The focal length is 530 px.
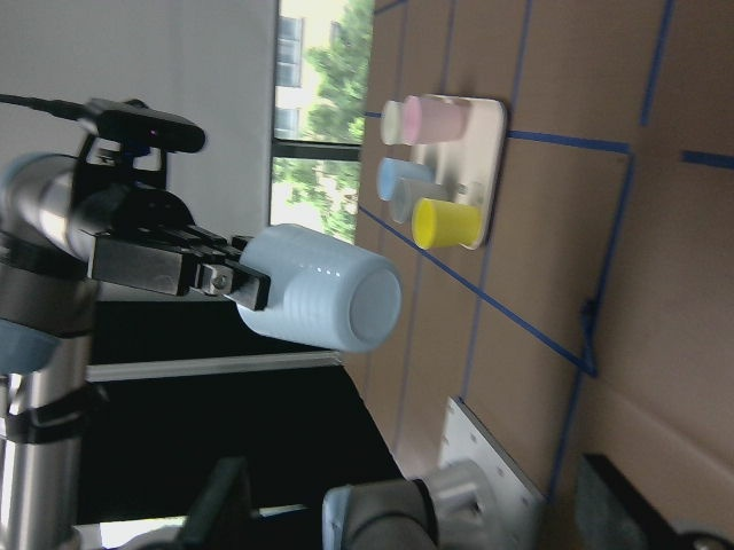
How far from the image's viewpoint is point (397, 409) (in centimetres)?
118.4

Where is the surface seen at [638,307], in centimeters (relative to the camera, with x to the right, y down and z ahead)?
(25.9, 3.5, 51.8)

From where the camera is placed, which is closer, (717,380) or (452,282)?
(717,380)

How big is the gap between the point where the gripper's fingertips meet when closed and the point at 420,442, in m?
0.94

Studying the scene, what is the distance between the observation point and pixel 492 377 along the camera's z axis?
2.574ft

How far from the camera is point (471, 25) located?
2.702 ft

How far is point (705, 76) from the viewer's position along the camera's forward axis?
0.44 meters

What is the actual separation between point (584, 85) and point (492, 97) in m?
0.20

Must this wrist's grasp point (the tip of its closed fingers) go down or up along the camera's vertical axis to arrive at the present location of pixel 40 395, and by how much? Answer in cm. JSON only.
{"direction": "down", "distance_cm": 6.5}

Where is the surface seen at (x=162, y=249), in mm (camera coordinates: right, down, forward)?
(-122, -13, 305)

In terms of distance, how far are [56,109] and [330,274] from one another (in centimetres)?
22.6

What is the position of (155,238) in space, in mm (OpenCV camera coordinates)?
(-140, -21, 339)

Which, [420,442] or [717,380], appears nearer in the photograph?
[717,380]

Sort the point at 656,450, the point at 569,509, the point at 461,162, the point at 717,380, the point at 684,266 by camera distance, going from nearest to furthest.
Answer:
the point at 717,380
the point at 684,266
the point at 656,450
the point at 569,509
the point at 461,162

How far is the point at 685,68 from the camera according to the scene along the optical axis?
0.46 metres

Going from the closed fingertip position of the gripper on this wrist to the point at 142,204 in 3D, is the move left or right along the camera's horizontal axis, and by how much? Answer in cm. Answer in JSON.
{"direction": "left", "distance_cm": 16.7}

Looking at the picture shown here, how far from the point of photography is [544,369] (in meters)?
0.66

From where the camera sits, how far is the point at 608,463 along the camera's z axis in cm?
13.7

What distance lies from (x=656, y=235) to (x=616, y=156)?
97mm

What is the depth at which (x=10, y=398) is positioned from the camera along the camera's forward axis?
1.724ft

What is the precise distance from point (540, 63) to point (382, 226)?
2.104 feet

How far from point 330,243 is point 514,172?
46.2 centimetres

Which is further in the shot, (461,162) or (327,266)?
(461,162)

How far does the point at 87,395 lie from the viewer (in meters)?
0.58

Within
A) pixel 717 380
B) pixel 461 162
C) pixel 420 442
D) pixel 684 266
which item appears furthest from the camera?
pixel 420 442

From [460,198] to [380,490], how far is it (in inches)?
18.15

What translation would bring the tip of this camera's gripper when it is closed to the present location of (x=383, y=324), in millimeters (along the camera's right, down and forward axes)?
(-5, -26, 178)
